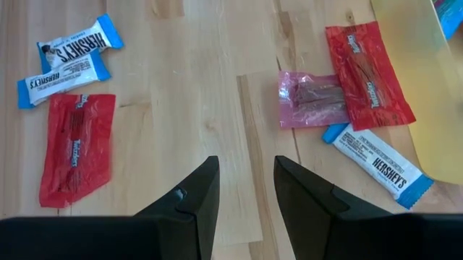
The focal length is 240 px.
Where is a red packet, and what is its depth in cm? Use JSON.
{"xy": [77, 166], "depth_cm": 21.7}
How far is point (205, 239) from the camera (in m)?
0.069
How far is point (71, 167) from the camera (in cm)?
21.8
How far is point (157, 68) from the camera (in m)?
0.242
